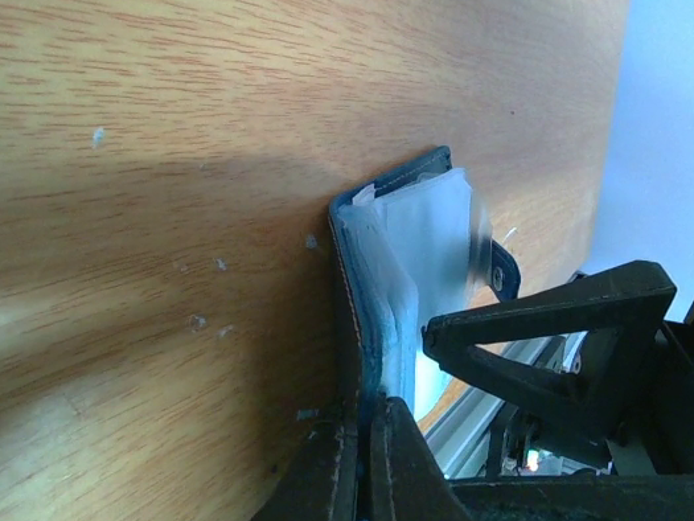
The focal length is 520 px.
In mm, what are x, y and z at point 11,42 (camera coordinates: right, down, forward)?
(-50, -32, 76)

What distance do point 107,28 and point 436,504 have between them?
8.9cm

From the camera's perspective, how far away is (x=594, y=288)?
0.16 meters

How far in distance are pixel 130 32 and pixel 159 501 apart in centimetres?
9.9

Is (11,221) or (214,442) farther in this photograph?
(214,442)

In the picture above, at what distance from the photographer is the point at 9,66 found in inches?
3.02

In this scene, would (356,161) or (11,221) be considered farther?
(356,161)

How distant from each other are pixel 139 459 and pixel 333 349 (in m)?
0.07

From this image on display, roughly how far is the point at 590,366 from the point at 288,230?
0.12 m

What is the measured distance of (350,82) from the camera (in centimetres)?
14.8

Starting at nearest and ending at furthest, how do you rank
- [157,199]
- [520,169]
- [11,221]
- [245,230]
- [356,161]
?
[11,221]
[157,199]
[245,230]
[356,161]
[520,169]

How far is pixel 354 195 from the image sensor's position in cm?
15.6

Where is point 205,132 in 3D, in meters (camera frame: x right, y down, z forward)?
(-0.030, -0.027, 0.109)

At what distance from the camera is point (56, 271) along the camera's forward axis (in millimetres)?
89

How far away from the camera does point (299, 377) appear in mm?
156

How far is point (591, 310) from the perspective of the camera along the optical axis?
15.9 centimetres

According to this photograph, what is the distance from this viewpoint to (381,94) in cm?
16.3

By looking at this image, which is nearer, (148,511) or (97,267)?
(97,267)

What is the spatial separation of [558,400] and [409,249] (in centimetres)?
7.5

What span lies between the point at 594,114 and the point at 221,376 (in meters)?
0.48

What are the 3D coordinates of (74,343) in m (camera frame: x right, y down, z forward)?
(-0.049, 0.015, 0.094)

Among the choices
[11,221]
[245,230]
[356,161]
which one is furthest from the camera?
[356,161]

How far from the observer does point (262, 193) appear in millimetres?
127
